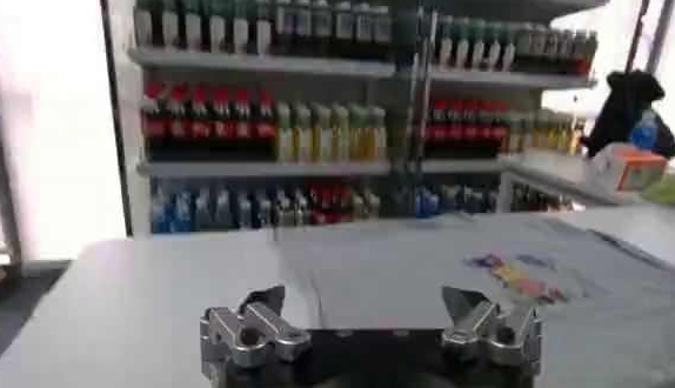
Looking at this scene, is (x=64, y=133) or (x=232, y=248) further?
(x=64, y=133)

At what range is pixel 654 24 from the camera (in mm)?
2225

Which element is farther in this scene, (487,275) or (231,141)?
(231,141)

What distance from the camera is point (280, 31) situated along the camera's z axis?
1.315 meters

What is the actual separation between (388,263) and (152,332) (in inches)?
12.38

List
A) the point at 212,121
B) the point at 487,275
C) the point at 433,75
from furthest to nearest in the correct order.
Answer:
the point at 433,75 > the point at 212,121 > the point at 487,275

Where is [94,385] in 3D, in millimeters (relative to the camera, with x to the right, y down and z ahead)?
(-202, 159, 321)

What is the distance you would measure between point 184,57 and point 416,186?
899mm

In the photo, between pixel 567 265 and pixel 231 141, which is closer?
pixel 567 265

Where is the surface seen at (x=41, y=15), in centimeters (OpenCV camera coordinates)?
(-118.8, -71.5, 157.2)

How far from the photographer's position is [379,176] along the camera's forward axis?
5.256 ft

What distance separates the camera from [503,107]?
64.23 inches

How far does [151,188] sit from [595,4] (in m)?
2.006

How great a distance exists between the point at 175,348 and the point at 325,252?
0.861 feet

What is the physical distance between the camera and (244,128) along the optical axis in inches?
52.29

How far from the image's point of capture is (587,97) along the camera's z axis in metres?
2.004

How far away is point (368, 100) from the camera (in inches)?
69.60

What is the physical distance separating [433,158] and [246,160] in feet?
2.401

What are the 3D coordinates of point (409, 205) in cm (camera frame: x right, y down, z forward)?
(27.3, 4.3, 146.1)

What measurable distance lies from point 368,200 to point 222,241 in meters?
0.998

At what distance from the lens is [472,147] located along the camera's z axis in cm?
161.9

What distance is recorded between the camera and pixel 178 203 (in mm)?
1374

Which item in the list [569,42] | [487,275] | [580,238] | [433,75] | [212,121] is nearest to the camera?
[487,275]
